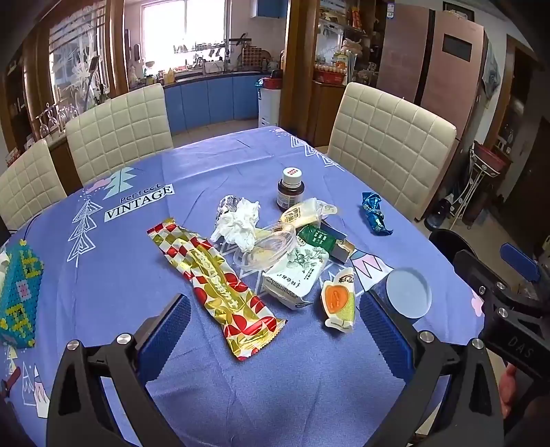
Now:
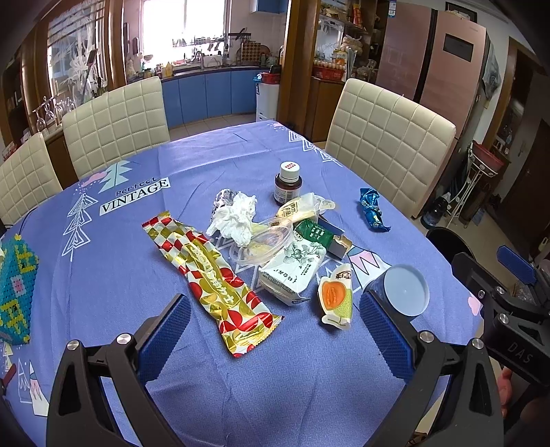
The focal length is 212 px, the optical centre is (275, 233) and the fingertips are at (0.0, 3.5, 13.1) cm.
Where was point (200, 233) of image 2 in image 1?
[205, 240]
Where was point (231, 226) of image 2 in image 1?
[235, 231]
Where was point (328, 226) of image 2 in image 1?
[331, 230]
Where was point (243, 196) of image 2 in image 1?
[247, 202]
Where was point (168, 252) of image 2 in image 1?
[173, 258]
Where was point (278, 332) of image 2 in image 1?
[282, 336]
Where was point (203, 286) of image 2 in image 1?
[208, 291]
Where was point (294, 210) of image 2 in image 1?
[297, 215]
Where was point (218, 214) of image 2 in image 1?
[222, 220]
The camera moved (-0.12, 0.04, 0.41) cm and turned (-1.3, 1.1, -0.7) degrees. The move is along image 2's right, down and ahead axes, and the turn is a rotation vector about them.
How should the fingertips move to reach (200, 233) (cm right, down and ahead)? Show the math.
In image 1: (205, 240)
Lens distortion: small
Without the rotation = (205, 240) rotated by (1.3, -1.1, 0.7) degrees = (200, 234)
Disparity in y = 234 - 233 = 1 px, too small to triangulate
Depth: about 25.2 cm
Right of the camera: about -9.3 cm
Down from the camera: about 0.0 cm
From the fingertips = (right, down, depth) - fingertips = (-9.3, 0.0, 25.2) - (0.0, 3.5, 13.1) = (-9.3, -3.5, 12.1) cm
Would the fingertips close on that exact spot? no
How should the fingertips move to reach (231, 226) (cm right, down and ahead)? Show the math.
In image 1: (235, 231)
Lens distortion: small
Without the rotation = (235, 231) rotated by (1.3, -1.1, 0.7) degrees = (231, 226)
Disparity in x = 231 - 231 = 0 px, too small to triangulate
Depth: about 27.6 cm
Right of the camera = (x - centre x) * depth / focal length = (231 - 275) * 27.6 / 212 = -5.7 cm
Down from the camera = (y - centre y) * depth / focal length = (226 - 233) * 27.6 / 212 = -0.9 cm
From the fingertips = (right, down, depth) - fingertips = (-5.7, -0.9, 27.6) - (0.0, 3.5, 13.1) = (-5.7, -4.4, 14.5) cm
Would the fingertips close on that exact spot? no
